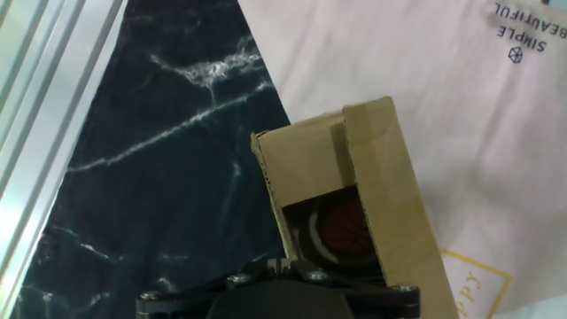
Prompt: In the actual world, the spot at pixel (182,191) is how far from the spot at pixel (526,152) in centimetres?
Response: 38.0 cm

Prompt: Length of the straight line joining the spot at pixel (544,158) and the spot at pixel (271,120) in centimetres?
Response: 29.8 cm

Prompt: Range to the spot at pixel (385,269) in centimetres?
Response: 27.5 cm

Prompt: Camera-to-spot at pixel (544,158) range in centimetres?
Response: 43.5 cm

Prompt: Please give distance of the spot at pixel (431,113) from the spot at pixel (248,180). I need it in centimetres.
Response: 21.4 cm

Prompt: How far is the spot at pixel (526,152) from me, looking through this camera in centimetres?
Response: 43.5 cm

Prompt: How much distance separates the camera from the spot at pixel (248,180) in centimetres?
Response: 44.7 cm

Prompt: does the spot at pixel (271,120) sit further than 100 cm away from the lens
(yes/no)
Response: no

